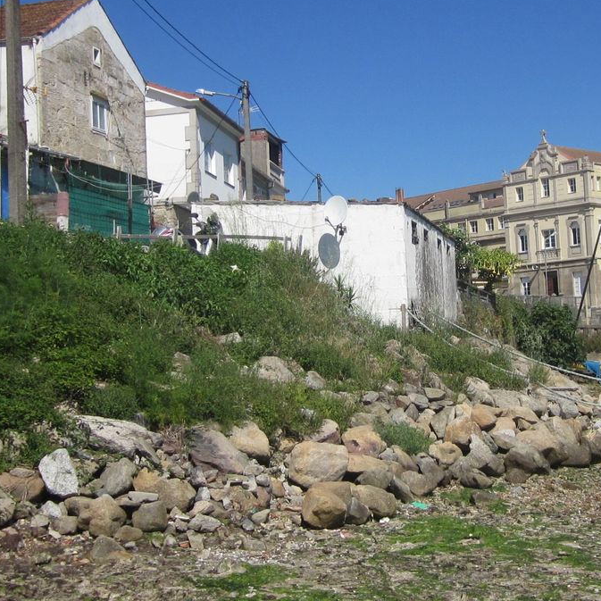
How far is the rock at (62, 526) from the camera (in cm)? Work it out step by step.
Edge pixels: (50, 525), (78, 525)
Actual size ≈ 31.6 cm
Apparent size = 78 - 50 = 28 px
Focal length ≈ 850 px
Depth = focal length × actual size / apparent size = 850 × 31.6 / 28 = 959.3 cm
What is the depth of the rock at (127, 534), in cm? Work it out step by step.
Edge pixels: (113, 535), (144, 535)
Actual size ≈ 34.3 cm
Apparent size = 144 - 113 = 31 px
Depth = focal length × actual size / apparent size = 850 × 34.3 / 31 = 940.5 cm
